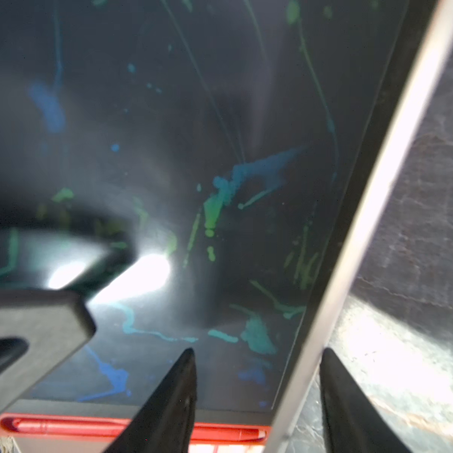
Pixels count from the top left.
> Give the horizontal offset in the image from the fingertips to the tablet at (153, 144). Use centimetres.
3.2 centimeters to the left
> how far do I still have to push forward to be even with the tablet at (153, 144)
Use centimetres.
About 1.8 centimeters
> Based on the wrist camera, what up or down move of the end effector aligns it with the tablet at (153, 144)? Use centimetres.
7.2 centimeters up
